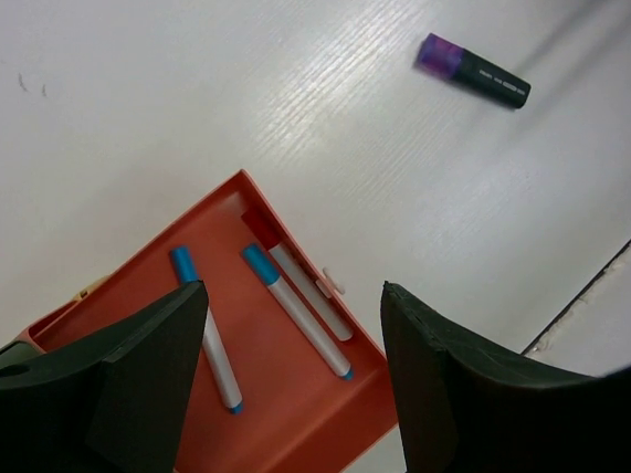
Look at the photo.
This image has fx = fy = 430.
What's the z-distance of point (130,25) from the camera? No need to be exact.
33 centimeters
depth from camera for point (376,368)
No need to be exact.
32 centimeters
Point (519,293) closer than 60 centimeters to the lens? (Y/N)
Y
